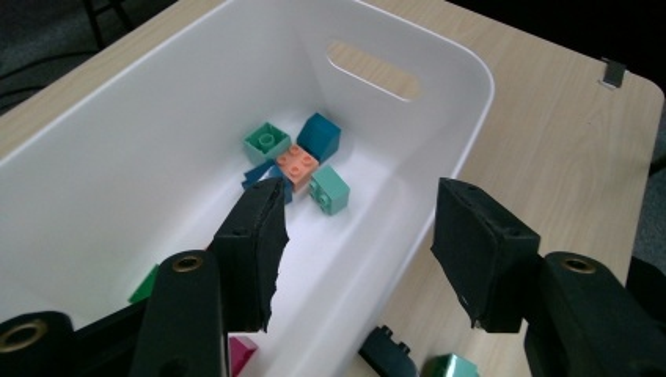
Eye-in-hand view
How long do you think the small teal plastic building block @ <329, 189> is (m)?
0.040

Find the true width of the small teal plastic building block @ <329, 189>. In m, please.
0.028

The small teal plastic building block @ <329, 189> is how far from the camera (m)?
0.286

